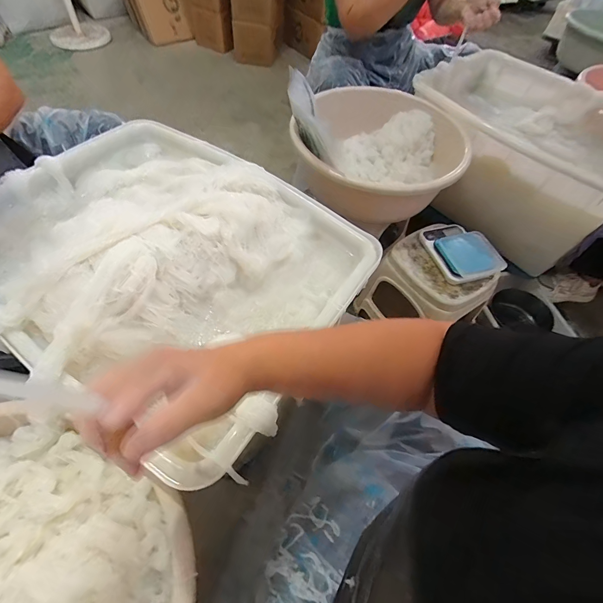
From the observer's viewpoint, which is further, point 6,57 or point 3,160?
point 6,57

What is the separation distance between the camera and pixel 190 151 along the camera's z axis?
75.3 cm

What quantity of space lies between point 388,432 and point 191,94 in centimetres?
158.9

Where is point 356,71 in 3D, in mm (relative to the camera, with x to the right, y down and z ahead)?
(176, -737, 1087)

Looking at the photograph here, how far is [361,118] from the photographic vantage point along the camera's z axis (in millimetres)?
1031

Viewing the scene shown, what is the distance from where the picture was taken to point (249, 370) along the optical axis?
10.66 inches

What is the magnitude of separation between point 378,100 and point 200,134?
870mm

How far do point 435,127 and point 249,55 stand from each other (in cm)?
126.0

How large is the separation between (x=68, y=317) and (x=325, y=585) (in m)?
0.446

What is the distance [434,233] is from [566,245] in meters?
0.679

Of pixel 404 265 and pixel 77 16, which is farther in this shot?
pixel 77 16

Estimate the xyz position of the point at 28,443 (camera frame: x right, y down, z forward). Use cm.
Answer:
(-35.0, 18.3, 43.5)

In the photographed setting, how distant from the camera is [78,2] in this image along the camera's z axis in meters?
1.863

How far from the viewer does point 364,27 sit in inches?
44.56

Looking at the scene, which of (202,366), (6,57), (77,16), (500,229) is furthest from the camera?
(77,16)

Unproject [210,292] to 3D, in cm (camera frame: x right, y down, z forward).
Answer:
(-14.9, -1.4, 55.3)

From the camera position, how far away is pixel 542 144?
105.8 cm

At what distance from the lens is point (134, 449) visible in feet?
0.716

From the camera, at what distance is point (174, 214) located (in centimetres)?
57.9

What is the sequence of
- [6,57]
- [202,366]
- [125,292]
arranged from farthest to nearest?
[6,57] → [125,292] → [202,366]

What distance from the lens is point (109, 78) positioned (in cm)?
162.6

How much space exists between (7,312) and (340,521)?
0.525 metres
